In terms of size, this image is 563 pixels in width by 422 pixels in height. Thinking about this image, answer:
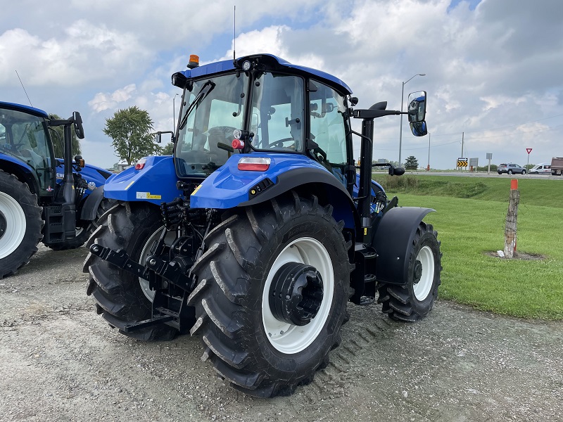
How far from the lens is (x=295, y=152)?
3443mm

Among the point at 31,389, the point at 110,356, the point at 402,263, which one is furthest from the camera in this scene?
the point at 402,263

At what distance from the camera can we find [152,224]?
12.2 ft

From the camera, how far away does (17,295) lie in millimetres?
5398

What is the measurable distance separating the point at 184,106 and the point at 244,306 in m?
2.19

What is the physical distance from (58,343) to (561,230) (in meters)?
12.2

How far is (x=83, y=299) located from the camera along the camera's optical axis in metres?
5.16

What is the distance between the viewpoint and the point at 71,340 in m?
3.87

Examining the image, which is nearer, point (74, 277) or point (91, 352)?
point (91, 352)

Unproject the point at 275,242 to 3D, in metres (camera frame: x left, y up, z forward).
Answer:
(0.04, -0.21, 2.77)

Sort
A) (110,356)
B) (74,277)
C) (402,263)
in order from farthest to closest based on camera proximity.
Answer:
(74,277) → (402,263) → (110,356)

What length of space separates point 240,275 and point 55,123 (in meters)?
6.54

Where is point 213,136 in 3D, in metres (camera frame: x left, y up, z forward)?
(0.58, 0.64, 3.62)

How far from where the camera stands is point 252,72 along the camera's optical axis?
3.29m

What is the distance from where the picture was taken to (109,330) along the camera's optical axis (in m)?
4.09

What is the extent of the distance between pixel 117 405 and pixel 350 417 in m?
1.55

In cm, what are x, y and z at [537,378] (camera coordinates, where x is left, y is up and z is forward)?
(-201, -132, 331)

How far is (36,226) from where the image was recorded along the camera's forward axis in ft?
22.1

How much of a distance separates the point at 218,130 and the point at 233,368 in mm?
1917

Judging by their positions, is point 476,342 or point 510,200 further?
point 510,200

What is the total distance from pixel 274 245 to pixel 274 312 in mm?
542

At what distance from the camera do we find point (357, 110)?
414cm

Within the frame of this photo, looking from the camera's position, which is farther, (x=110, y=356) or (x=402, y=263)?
(x=402, y=263)
